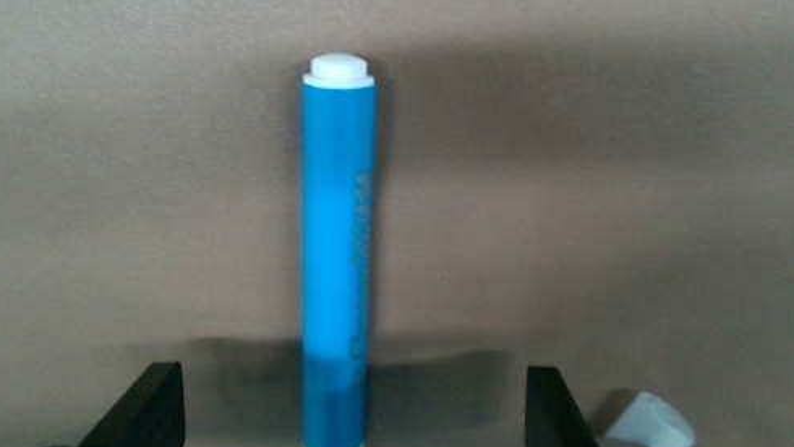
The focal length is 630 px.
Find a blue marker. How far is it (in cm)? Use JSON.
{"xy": [339, 93], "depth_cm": 13.3}
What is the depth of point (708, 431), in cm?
16.0
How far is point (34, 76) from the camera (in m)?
0.15
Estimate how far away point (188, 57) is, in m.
0.14
